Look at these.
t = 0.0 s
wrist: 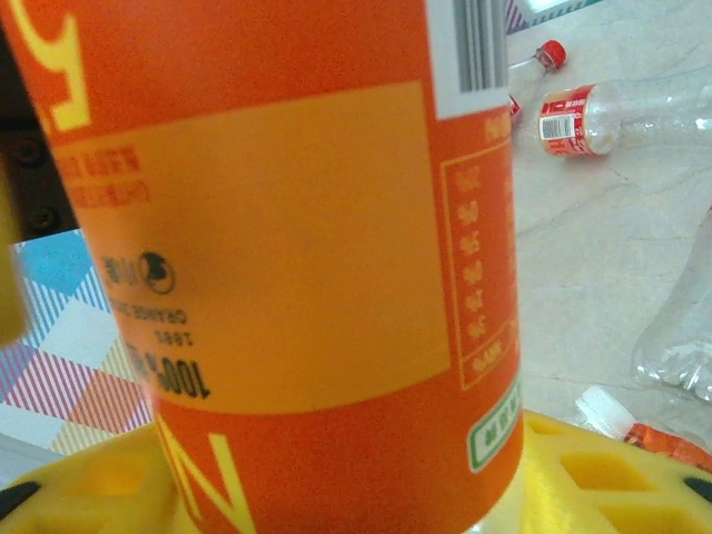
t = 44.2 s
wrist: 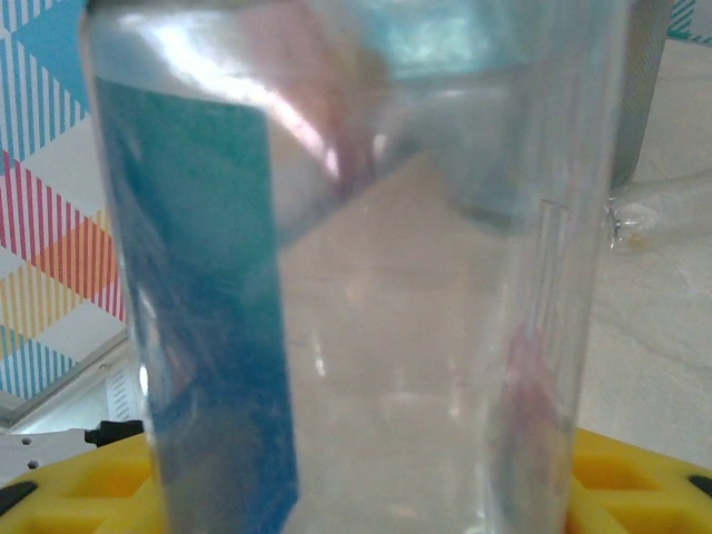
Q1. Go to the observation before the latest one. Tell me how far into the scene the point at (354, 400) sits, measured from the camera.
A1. 5.0cm

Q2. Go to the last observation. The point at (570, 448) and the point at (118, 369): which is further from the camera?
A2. The point at (118, 369)

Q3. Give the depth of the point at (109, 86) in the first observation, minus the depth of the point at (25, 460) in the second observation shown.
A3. -22.7cm

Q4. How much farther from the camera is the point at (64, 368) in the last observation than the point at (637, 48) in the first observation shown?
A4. 17.5cm

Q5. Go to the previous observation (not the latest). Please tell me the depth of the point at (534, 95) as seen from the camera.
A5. 50.7cm

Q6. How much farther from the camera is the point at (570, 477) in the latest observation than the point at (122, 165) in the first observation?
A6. 2.2cm

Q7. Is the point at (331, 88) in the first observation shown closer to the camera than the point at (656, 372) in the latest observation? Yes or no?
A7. Yes

